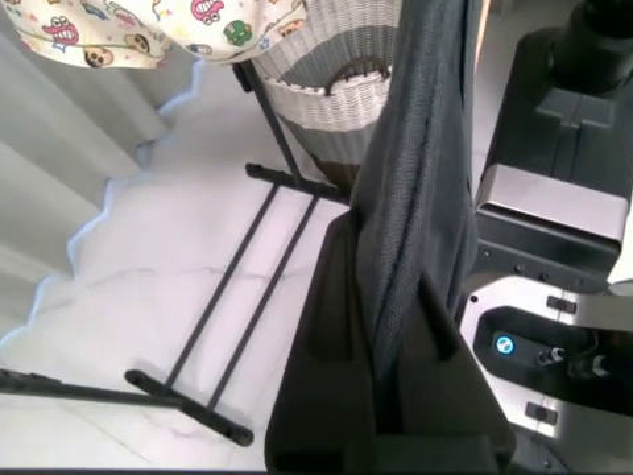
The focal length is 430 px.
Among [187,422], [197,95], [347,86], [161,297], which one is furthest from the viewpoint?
[197,95]

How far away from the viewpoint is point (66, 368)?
127.0cm

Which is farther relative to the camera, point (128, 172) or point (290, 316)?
point (128, 172)

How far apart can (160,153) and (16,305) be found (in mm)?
661

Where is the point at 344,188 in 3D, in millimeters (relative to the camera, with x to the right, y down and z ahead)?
(86, -148, 1297)

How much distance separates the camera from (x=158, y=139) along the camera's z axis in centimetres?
155.1

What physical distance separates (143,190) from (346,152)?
2.525ft

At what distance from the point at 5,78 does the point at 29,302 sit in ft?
2.240

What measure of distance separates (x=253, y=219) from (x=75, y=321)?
635 millimetres

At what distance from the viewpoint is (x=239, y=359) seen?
3.841 ft

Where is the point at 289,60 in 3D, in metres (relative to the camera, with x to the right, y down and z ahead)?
(-0.073, -0.481, 1.162)

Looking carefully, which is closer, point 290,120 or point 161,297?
point 290,120

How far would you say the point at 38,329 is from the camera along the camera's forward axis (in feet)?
4.400

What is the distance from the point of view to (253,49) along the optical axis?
0.813 metres

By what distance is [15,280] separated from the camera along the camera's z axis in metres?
1.315

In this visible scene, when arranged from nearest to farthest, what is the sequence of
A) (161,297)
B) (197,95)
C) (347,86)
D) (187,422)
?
1. (347,86)
2. (187,422)
3. (161,297)
4. (197,95)

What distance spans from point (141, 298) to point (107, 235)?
0.280 m

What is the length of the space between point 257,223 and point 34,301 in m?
0.764

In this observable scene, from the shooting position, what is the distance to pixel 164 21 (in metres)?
0.708

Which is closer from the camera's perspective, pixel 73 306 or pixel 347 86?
pixel 347 86

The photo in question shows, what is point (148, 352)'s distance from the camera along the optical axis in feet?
4.071

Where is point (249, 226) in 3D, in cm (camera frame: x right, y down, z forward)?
(-20.7, -3.3, 134.2)

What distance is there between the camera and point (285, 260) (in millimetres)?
1271
